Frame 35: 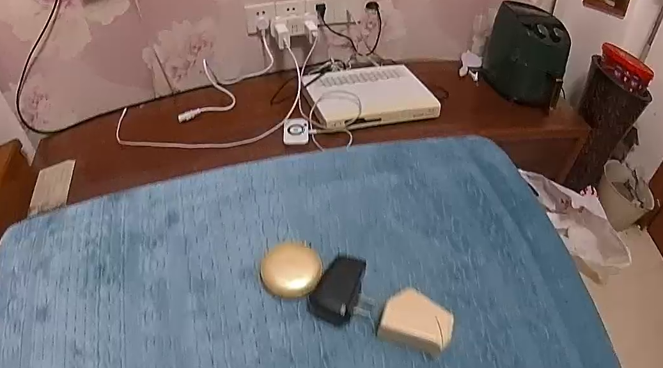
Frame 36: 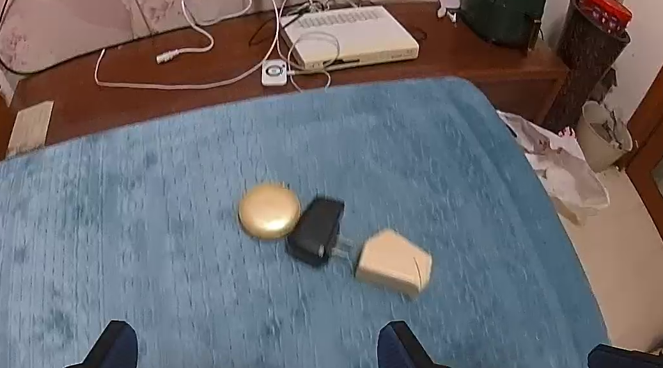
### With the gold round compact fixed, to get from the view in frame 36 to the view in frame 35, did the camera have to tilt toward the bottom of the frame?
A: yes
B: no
B

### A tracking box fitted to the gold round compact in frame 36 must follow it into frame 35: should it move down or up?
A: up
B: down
B

